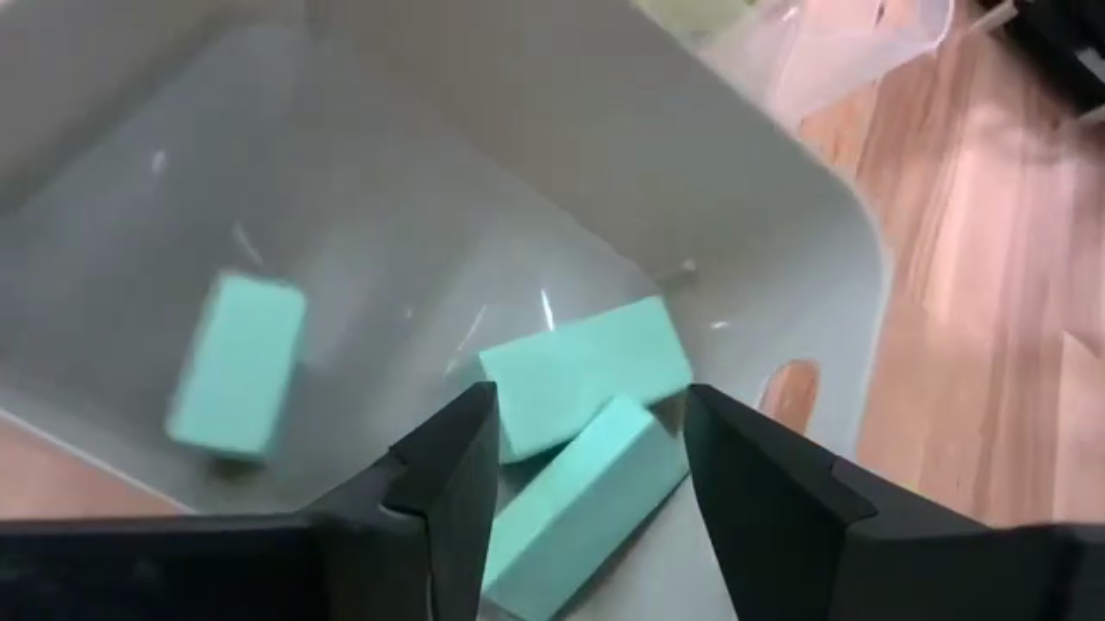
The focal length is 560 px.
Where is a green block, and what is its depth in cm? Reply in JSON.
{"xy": [561, 370], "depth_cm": 15.5}
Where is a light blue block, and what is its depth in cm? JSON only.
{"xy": [615, 471], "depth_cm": 14.4}
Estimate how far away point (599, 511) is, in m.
0.144
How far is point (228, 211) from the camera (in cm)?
15.2
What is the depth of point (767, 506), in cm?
7.4
